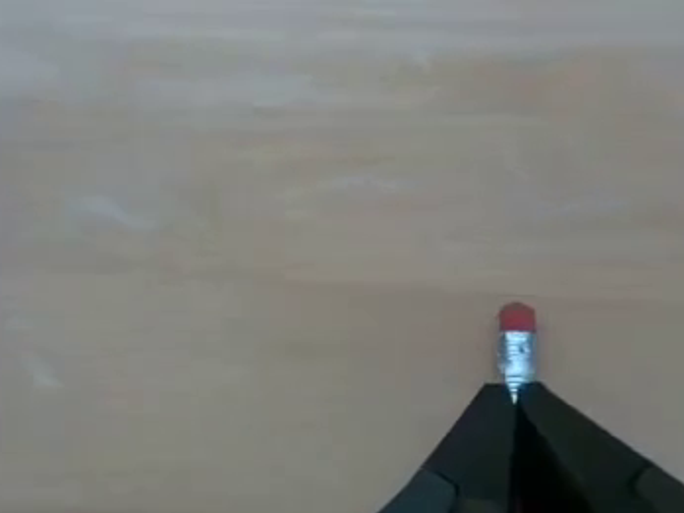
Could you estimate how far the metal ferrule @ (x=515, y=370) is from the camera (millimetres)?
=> 110 mm.
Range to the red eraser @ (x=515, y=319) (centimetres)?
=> 11.6 cm.
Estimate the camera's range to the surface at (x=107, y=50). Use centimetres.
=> 16.7 cm.
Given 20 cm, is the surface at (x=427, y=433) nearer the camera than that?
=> Yes.
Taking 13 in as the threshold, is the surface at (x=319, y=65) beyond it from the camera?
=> No.
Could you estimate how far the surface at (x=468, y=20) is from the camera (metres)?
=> 0.153 m.
